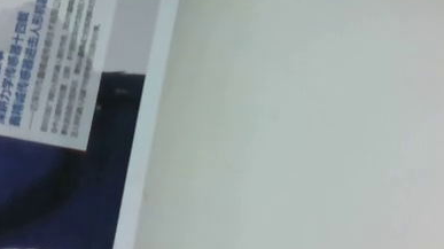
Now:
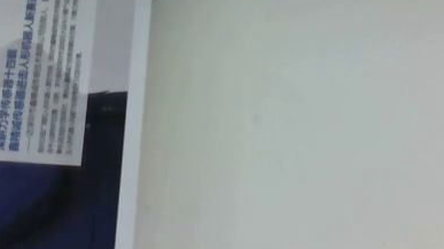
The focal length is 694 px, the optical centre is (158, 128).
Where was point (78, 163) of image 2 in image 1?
[83, 147]
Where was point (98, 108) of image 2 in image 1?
[111, 89]
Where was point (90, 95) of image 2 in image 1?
[104, 74]
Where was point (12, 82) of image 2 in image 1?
[20, 48]
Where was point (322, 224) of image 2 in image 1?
[330, 235]
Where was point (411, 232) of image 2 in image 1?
out of view
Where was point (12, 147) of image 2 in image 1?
[12, 121]
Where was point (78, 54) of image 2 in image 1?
[96, 26]
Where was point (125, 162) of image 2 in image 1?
[135, 152]
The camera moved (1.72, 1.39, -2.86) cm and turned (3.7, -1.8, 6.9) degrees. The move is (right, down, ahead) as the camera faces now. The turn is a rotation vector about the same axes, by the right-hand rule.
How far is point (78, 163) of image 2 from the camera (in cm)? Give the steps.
In image 1: (83, 147)
Lens distortion: small
Without the rotation = (83, 147) rotated by (-3.7, 1.8, -6.9) degrees = (110, 199)
Parallax in y = 199 − 163 = 36 px
Pixels from centre = 199 − 128 = 71 px
Depth = (focal length × move down − pixels from centre × move ahead) ÷ parallax = (694 × 1.39 − 71 × (-2.86)) ÷ 36 = (964.66 − (-203.06)) ÷ 36 = 1167.72 ÷ 36 = 32.4 cm
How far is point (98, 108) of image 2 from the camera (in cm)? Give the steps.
In image 1: (111, 89)
Lens distortion: small
Without the rotation = (111, 89) rotated by (-3.7, 1.8, -6.9) degrees = (131, 138)
Parallax in x = 131 − 98 = 33 px
Pixels from centre = 131 − 158 = -27 px
Depth = (focal length × move right − pixels from centre × move ahead) ÷ parallax = (694 × 1.72 − (-27) × (-2.86)) ÷ 33 = (1193.68 − 77.22) ÷ 33 = 1116.46 ÷ 33 = 33.8 cm
